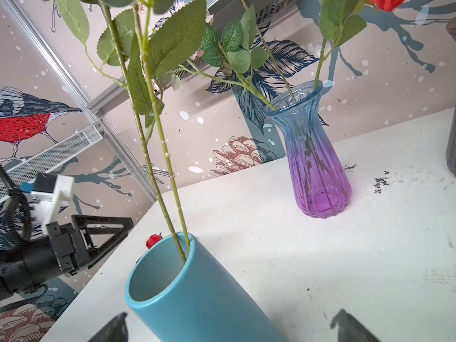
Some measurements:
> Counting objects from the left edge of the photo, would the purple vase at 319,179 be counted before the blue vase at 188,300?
No
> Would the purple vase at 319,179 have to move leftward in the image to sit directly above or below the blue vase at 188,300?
Yes
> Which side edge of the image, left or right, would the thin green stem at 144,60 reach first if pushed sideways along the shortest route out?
Left
